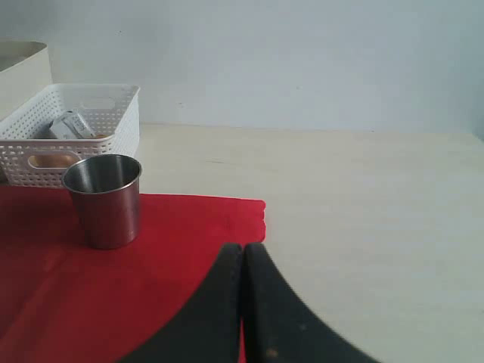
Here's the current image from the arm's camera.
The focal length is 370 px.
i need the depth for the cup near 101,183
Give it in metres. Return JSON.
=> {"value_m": 0.416}
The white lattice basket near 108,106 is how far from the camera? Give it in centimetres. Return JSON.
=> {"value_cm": 62.8}
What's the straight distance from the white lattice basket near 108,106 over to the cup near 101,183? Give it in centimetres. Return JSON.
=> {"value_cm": 25.3}
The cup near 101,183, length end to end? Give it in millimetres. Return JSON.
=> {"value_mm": 100}
